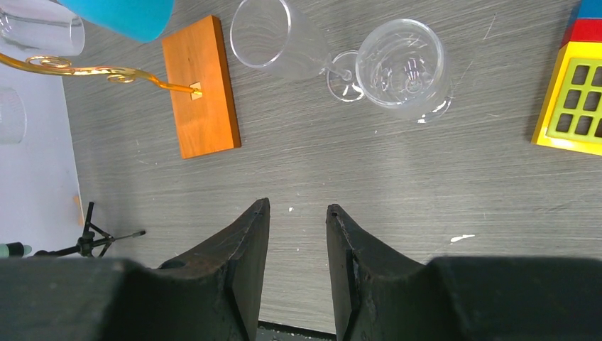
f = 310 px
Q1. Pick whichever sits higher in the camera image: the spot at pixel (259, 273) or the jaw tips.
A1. the jaw tips

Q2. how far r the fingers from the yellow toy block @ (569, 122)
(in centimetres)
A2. about 29.2 centimetres

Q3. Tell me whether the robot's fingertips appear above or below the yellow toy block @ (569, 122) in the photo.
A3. below

